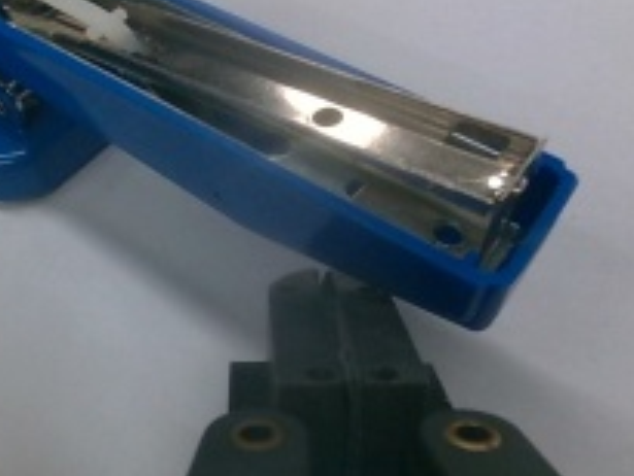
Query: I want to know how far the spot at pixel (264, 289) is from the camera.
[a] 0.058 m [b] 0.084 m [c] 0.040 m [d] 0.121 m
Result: d
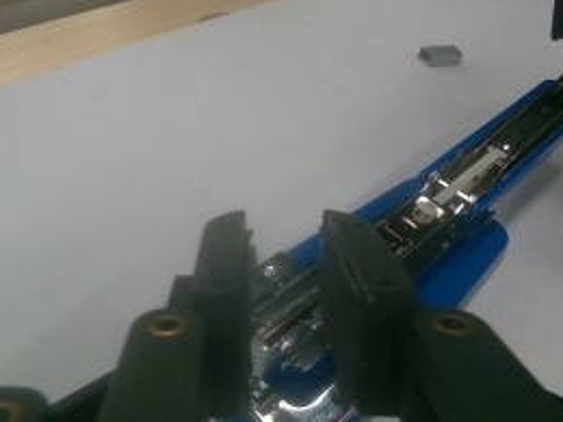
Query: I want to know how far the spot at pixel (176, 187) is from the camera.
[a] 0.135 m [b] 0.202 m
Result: b
